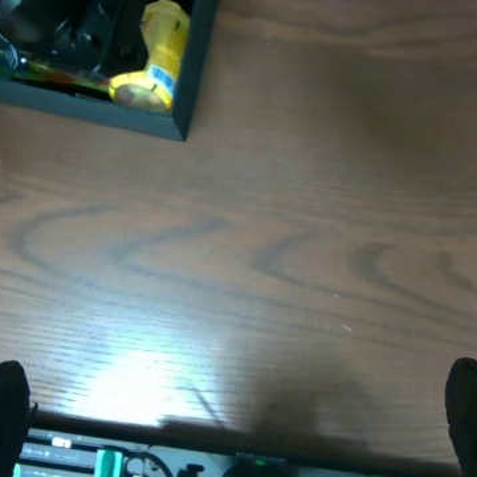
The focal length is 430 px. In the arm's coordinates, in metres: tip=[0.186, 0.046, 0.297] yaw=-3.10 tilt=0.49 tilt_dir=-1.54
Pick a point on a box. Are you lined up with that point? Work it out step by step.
Box: pixel (168, 126)
Spot straight below the gripper: (231, 293)
Gap right in the image ≈ -0.054 m
Gap up in the image ≈ 0.147 m
Image right, in the arm's axes = (cos(yaw), sin(yaw)) = (cos(-3.10), sin(-3.10)) = (-0.999, -0.042)
Image up, in the arm's axes = (-sin(yaw), cos(yaw)) = (0.042, -0.999)
Move = gap right × image right + gap up × image up = -0.054 × (-0.999, -0.042) + 0.147 × (0.042, -0.999) = (0.060, -0.145) m
Goal = tip + move = (0.186, 0.046) + (0.060, -0.145) = (0.246, -0.099) m
Length of the move = √(0.060² + (-0.145)²) = 0.157 m
Lined up (within 0.02 m)? 0.157 ≥ 0.02, so no
